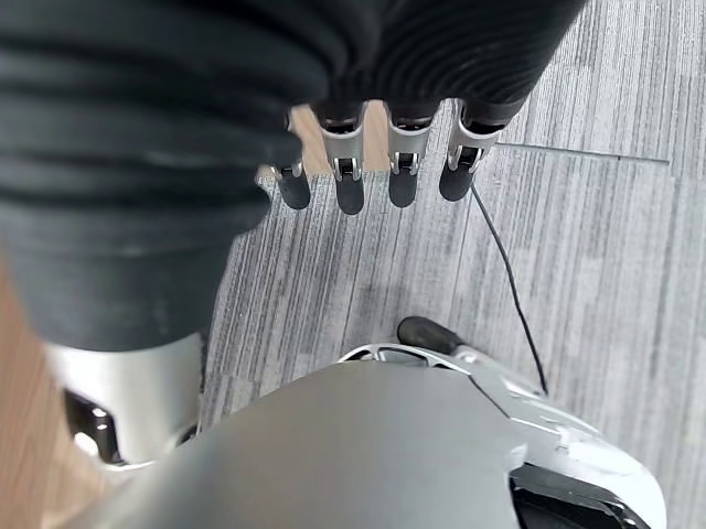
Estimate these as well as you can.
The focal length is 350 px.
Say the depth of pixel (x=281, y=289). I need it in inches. 25.2 inches
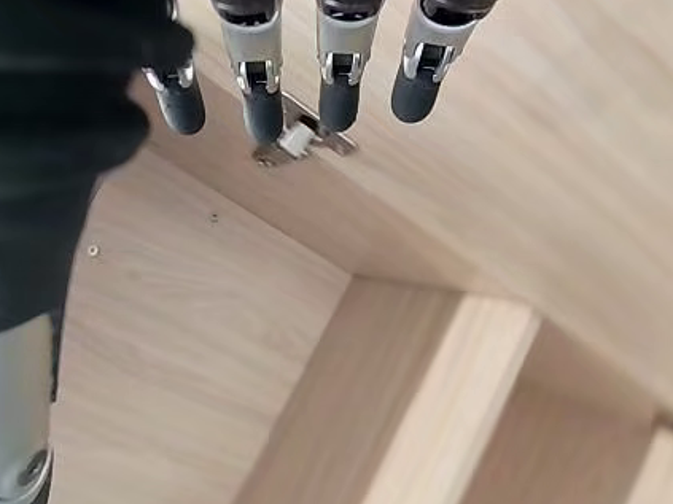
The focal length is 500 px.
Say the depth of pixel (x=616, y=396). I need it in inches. 23.1 inches
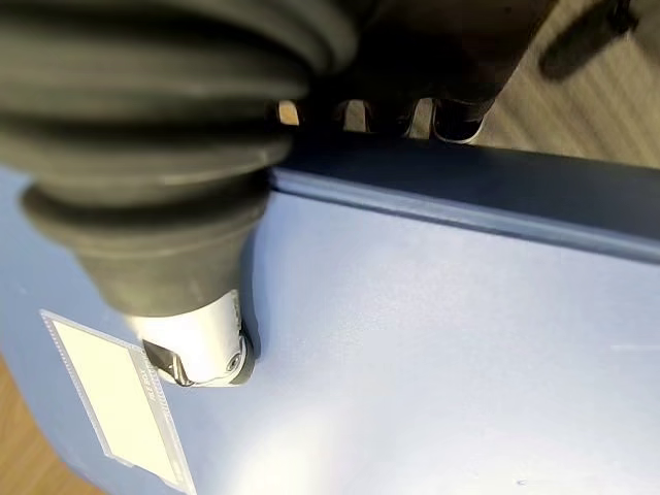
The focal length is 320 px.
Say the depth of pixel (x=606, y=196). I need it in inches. 2.5 inches
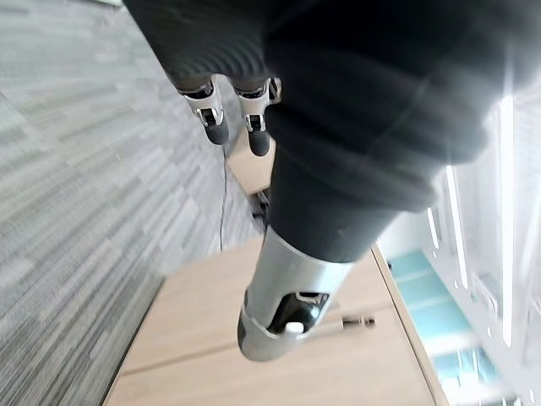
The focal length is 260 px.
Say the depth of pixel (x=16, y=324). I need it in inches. 24.2 inches
